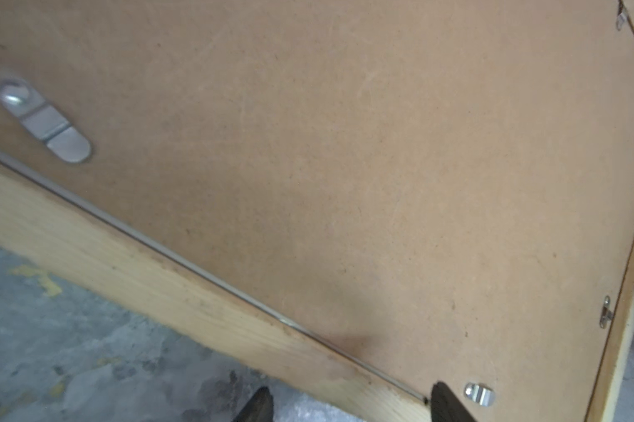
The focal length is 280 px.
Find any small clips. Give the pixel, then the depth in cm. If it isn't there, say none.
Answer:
42,118, 7.6 cm
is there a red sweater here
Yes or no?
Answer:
No.
